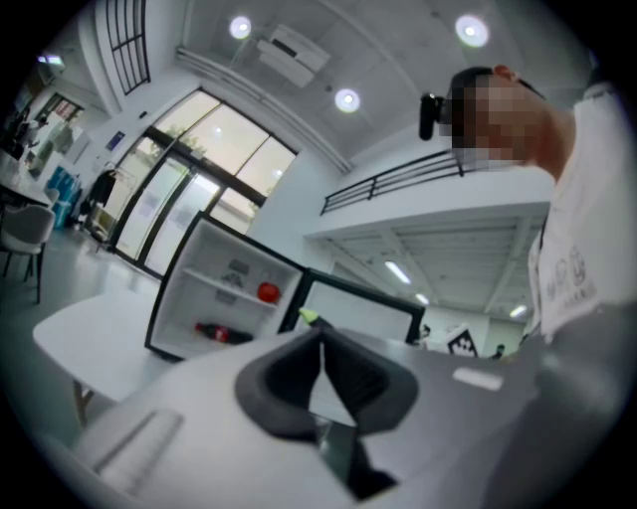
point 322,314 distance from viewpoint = 0.46 m
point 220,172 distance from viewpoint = 2.73 m
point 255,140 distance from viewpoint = 3.13 m
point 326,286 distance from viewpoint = 0.48 m
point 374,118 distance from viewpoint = 2.98 m
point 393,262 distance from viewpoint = 2.88 m
